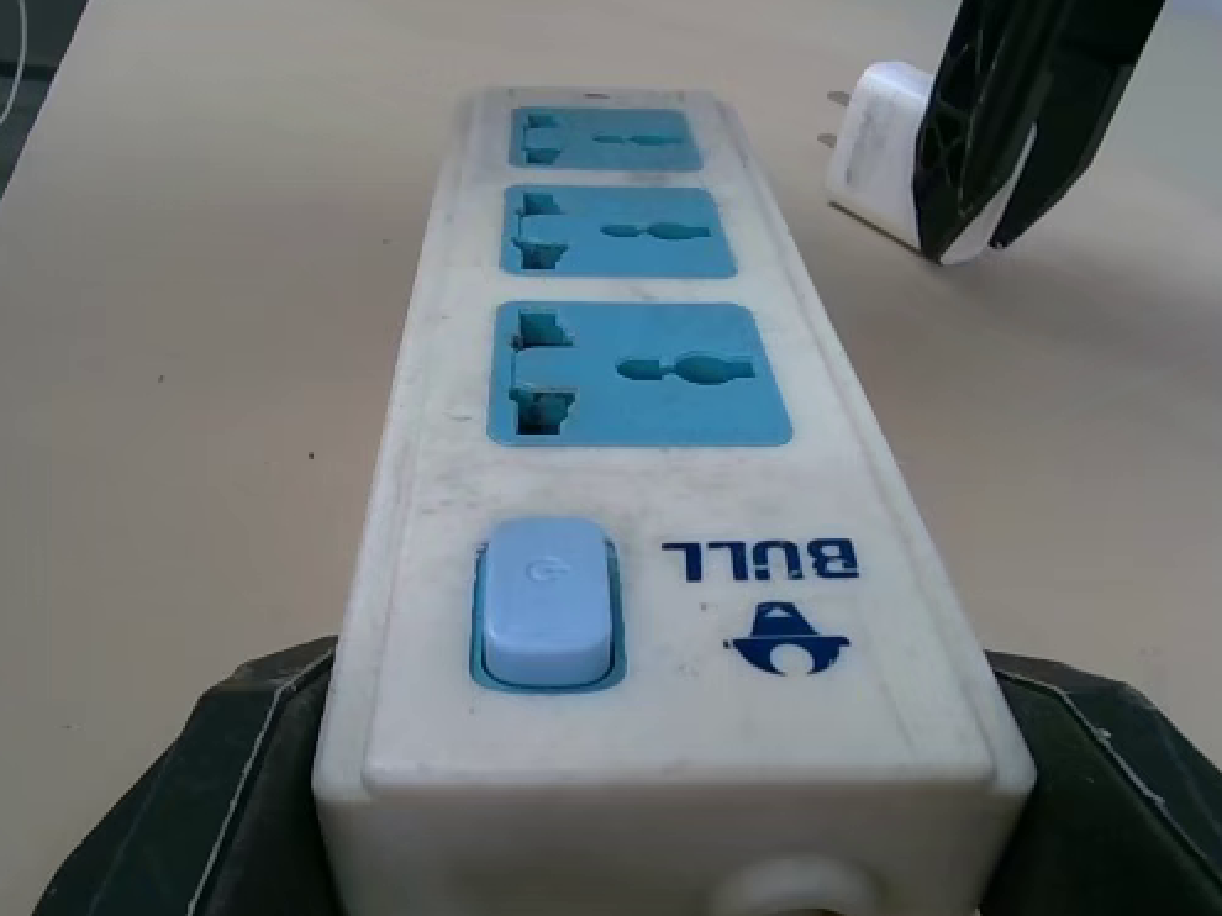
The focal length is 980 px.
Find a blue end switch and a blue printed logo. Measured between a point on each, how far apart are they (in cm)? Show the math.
Blue end switch: at (544, 608), depth ≈ 7.7 cm
Blue printed logo: at (781, 625), depth ≈ 8.1 cm
Gap in the image plane ≈ 2.0 cm
Depth gap = 8.1 − 7.7 = 0.4 cm
Total distance = √(gap in the image plane² + depth gap²) = √(2.0² + 0.4²) = 2.0 cm
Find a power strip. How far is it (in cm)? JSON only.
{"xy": [665, 695], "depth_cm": 7.5}
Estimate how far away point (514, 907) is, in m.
0.08
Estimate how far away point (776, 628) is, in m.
0.08
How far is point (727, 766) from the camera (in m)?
0.07
